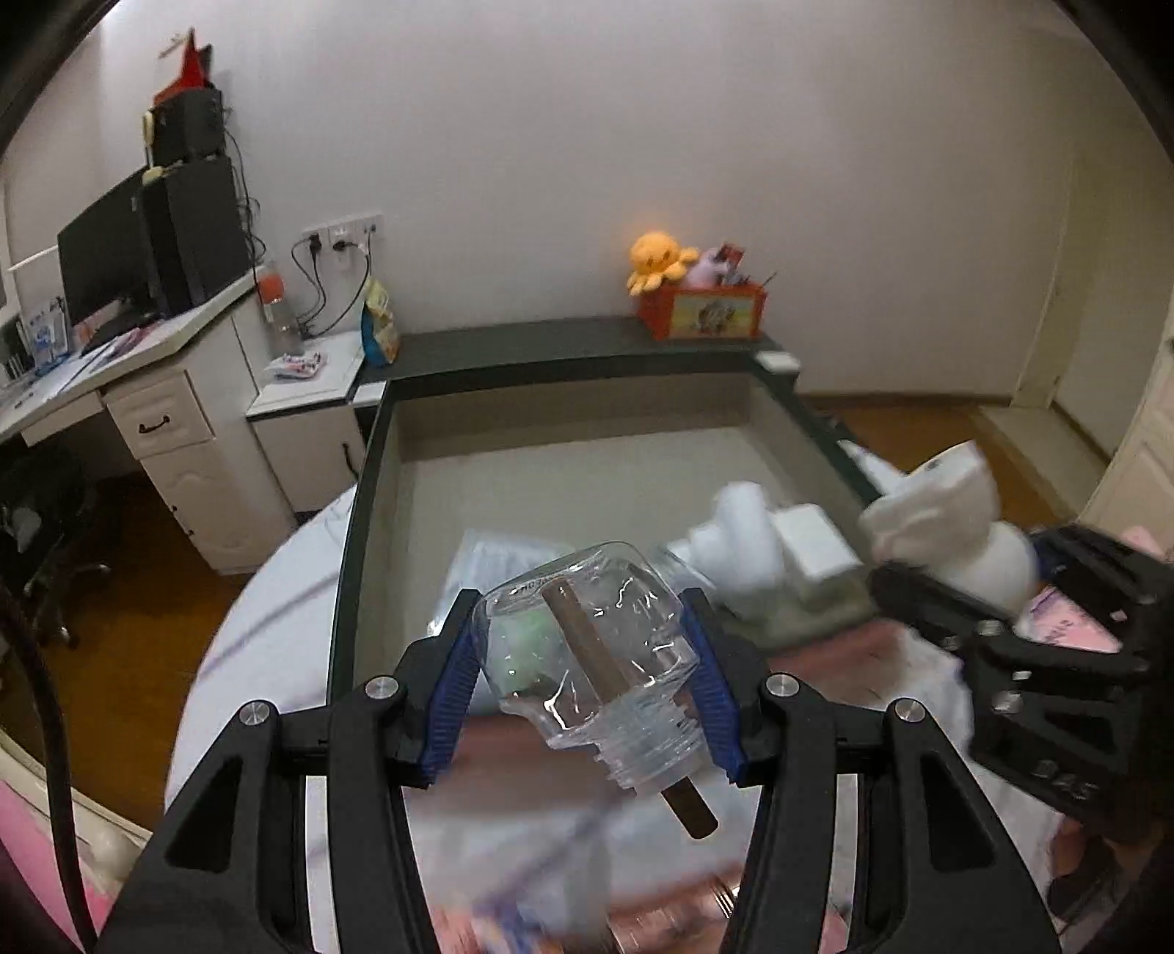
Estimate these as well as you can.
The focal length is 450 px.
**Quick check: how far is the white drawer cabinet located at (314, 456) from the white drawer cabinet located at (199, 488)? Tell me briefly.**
Roughly 12.8 inches.

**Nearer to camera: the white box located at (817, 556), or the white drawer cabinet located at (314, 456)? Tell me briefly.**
It's the white box.

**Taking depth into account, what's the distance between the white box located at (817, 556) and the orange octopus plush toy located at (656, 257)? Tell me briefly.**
approx 41.1 inches

